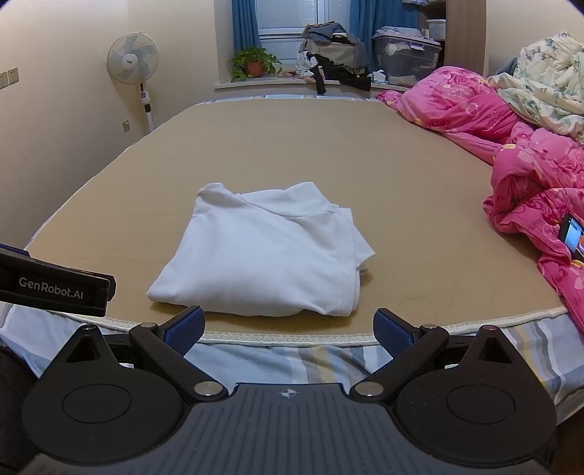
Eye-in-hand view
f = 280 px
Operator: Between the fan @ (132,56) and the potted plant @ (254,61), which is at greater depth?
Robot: the potted plant
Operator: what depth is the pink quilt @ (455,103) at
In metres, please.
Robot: about 0.878m
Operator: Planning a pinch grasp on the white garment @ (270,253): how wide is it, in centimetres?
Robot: about 27.4cm
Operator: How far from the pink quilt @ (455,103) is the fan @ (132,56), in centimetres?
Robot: about 195.6cm
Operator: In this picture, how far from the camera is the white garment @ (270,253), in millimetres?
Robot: about 344mm
